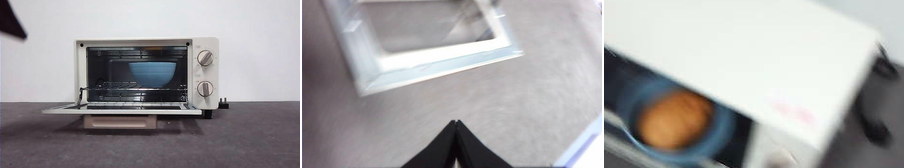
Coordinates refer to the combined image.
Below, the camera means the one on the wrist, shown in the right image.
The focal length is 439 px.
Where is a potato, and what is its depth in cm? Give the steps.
Pixel: (673, 118)
Endpoints: (662, 95), (689, 145)
Apparent span = √((689 − 662)² + (145 − 95)²) = 57 px
Actual span ≈ 6.4 cm
Depth = focal length × actual span ÷ apparent span = 439 × 6.4 ÷ 57 = 49.3 cm
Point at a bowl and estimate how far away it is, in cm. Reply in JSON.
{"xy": [722, 139], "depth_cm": 50.9}
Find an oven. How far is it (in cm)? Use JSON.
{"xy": [720, 33], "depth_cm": 48.1}
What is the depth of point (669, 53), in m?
0.450
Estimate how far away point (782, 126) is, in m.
0.428
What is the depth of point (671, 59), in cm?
44.5
